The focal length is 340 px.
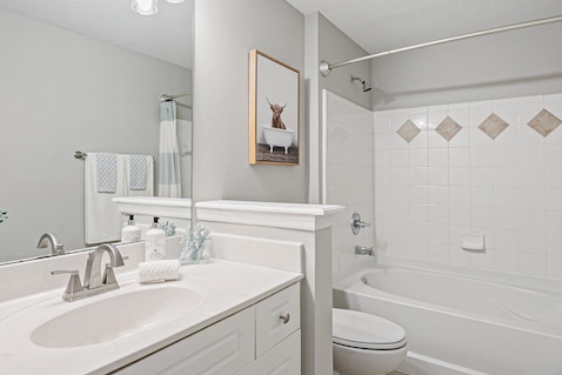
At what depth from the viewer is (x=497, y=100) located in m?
2.59

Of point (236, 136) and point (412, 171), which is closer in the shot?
point (236, 136)

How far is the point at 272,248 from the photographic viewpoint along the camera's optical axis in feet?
4.32

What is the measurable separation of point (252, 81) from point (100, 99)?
2.86 feet

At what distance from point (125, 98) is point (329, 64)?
159cm

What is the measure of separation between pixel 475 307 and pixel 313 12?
94.4 inches

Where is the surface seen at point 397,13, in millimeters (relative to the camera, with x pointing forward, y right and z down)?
(2334, 805, -1197)

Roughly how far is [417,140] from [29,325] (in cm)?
282

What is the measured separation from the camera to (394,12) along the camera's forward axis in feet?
7.61

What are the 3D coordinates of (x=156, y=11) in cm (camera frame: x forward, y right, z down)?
(141, -52, -74)

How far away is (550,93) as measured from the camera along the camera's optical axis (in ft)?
7.95

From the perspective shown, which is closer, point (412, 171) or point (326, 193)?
point (326, 193)

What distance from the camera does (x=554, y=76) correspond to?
242 cm

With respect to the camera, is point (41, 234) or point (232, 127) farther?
point (232, 127)

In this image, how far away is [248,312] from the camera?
3.29ft

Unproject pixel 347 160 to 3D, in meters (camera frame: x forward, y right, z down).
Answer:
(2.65, 0.52, -0.21)

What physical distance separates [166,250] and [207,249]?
169 mm

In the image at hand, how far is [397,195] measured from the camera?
2981 millimetres

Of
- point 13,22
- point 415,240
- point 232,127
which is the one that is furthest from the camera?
point 415,240

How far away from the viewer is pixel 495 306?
2.40 meters

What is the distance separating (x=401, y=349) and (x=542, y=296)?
52.0 inches

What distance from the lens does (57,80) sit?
1.07 m

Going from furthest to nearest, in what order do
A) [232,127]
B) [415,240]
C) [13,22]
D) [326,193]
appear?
[415,240]
[326,193]
[232,127]
[13,22]
